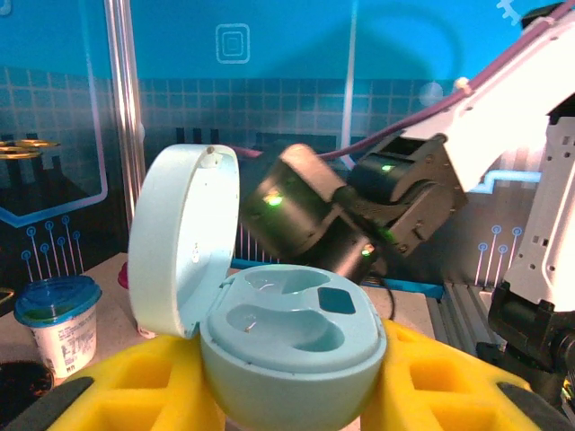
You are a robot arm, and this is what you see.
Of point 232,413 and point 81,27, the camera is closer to point 232,413.
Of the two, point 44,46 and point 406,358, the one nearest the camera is point 406,358.
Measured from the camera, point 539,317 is 0.363 m away.
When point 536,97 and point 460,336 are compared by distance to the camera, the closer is point 536,97.
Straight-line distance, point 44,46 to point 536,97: 0.744 m.
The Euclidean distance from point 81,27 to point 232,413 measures 0.836 m.
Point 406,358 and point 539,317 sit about 0.390 m from each other.
